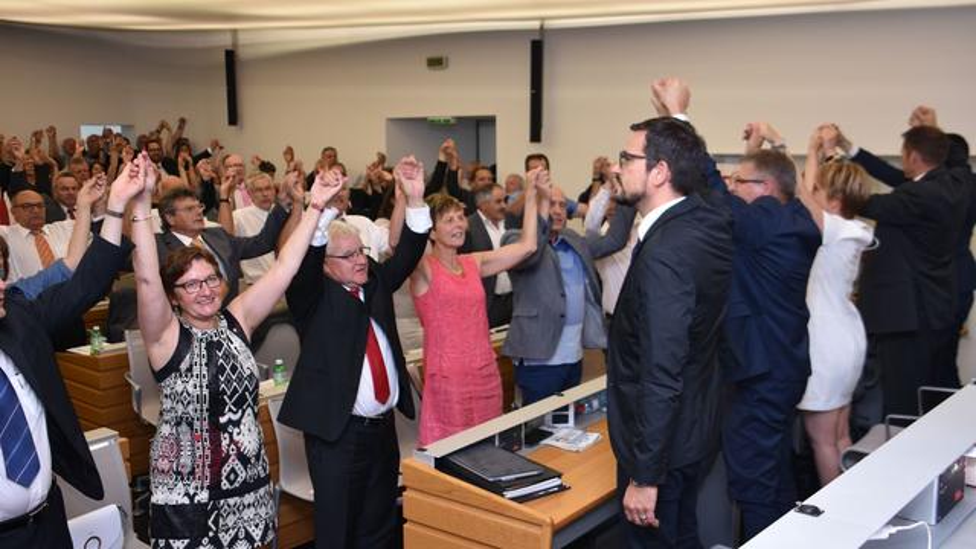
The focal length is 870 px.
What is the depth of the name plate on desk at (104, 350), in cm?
459.4
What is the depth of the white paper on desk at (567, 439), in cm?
317.2
